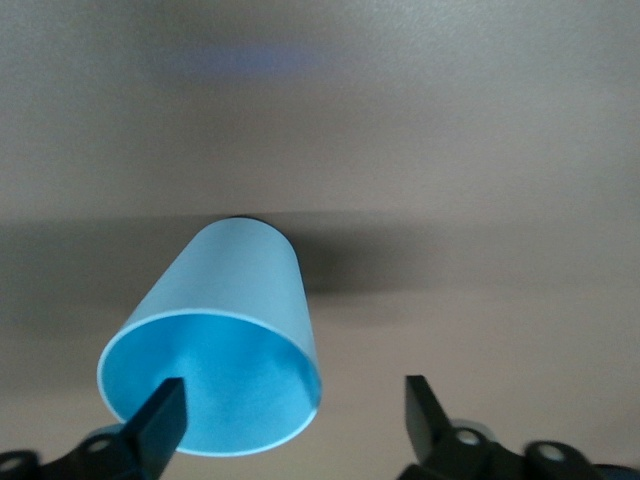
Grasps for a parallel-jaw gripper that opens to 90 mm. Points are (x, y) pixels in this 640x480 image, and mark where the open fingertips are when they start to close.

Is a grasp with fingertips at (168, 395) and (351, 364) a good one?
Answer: Yes

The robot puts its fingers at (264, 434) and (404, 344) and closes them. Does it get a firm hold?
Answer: No

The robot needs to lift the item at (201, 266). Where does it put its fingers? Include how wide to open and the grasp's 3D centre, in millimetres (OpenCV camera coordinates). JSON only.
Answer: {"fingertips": [[111, 311], [329, 354]], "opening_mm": 90, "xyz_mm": [-40, 38, 159]}

